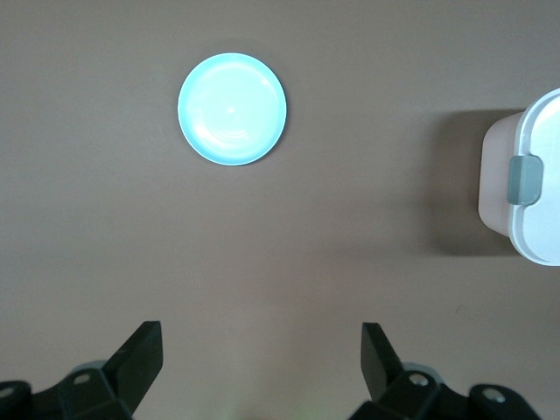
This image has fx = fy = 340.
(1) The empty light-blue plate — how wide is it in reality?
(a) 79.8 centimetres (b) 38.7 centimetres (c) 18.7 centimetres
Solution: c
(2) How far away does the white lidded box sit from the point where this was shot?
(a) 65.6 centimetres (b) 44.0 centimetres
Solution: b
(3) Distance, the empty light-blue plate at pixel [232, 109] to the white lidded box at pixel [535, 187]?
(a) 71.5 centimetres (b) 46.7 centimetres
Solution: b
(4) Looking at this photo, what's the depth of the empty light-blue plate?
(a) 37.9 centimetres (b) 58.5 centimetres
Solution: b
